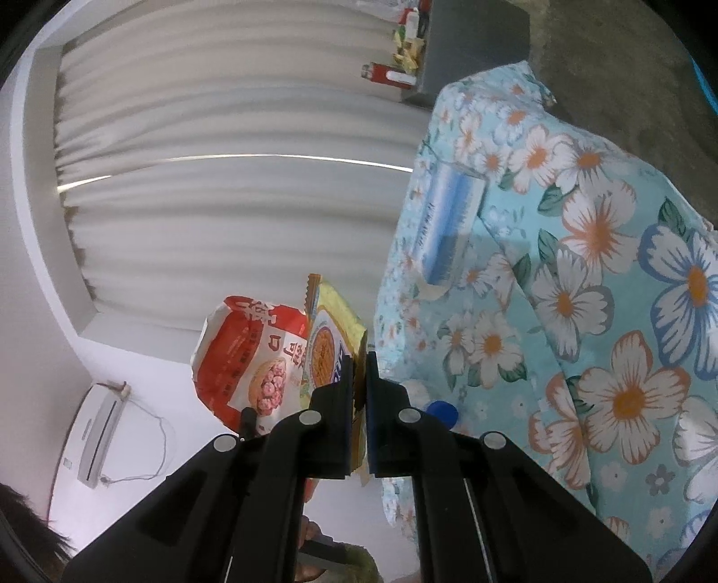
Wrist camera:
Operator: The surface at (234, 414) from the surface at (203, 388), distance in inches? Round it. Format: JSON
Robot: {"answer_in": 2}
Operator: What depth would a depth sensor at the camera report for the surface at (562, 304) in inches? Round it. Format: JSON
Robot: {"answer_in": 6}
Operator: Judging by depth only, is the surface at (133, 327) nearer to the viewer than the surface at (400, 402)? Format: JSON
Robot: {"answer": false}
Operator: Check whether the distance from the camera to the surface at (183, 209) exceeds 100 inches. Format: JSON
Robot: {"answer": false}
